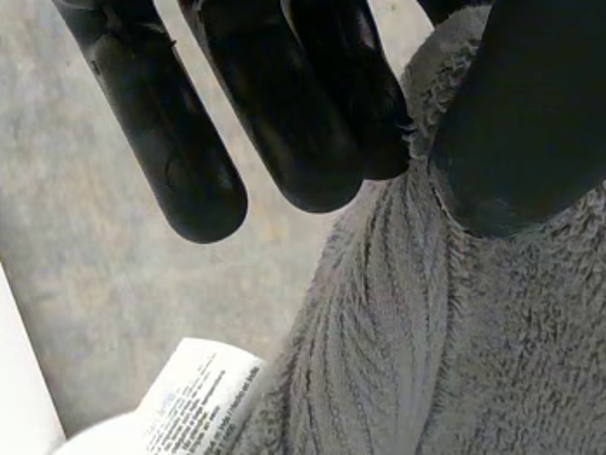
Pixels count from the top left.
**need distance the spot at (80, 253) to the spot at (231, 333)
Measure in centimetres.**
16.7

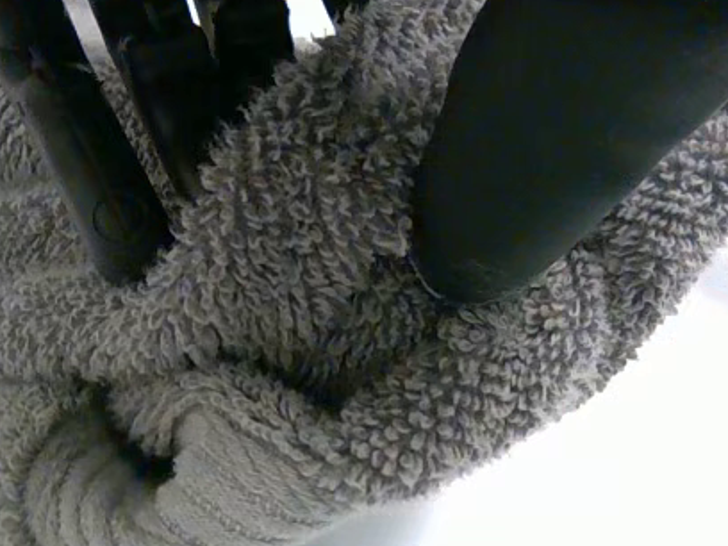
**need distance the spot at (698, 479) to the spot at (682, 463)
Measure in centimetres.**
1.0

